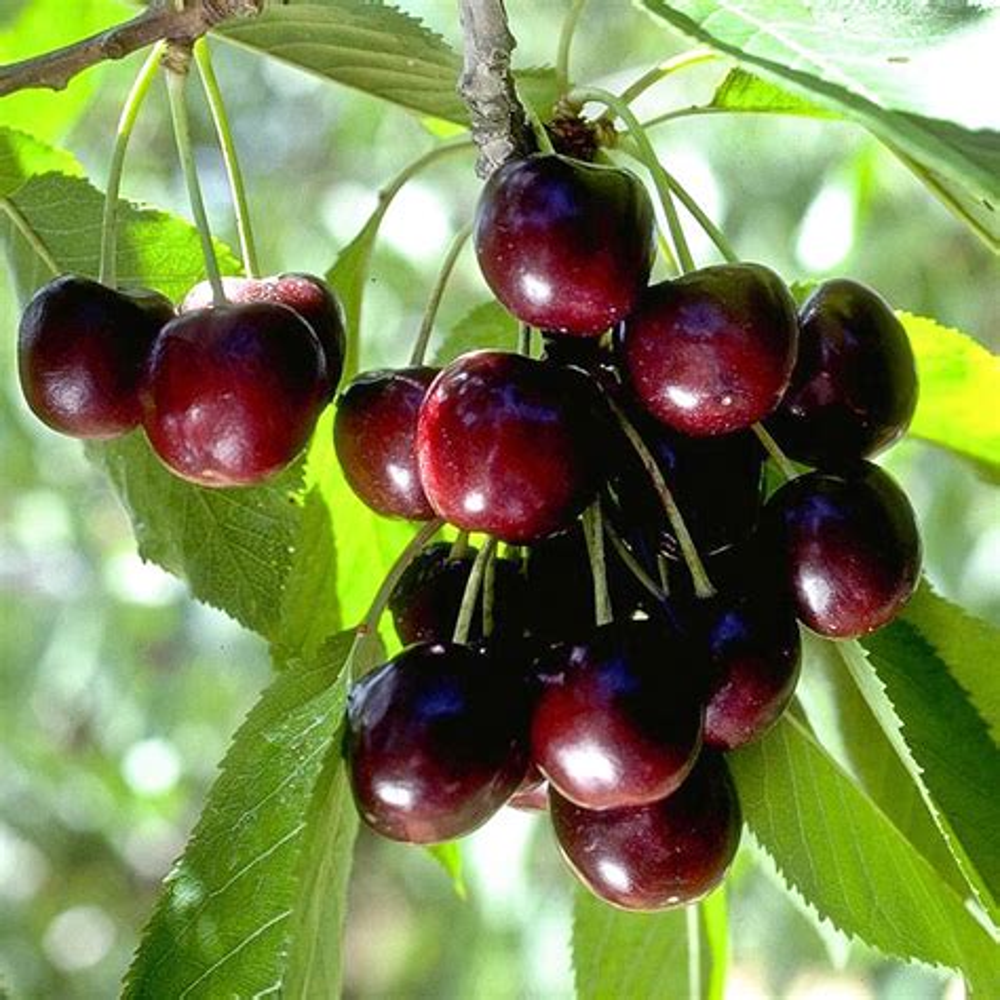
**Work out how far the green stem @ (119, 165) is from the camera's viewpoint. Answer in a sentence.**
From the viewpoint of this photo, the green stem @ (119, 165) is 354 mm away.

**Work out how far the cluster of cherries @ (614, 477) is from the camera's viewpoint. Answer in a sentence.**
From the viewpoint of this photo, the cluster of cherries @ (614, 477) is 331 mm away.

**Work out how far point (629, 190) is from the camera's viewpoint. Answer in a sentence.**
From the viewpoint of this photo, point (629, 190) is 316 mm away.

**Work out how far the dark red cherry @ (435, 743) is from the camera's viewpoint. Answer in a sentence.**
From the viewpoint of this photo, the dark red cherry @ (435, 743) is 310 mm away.

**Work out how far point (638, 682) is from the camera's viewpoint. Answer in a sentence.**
From the viewpoint of this photo, point (638, 682) is 305 mm away.

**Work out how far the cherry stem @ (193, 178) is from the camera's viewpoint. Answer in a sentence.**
From the viewpoint of this photo, the cherry stem @ (193, 178) is 346 mm away.

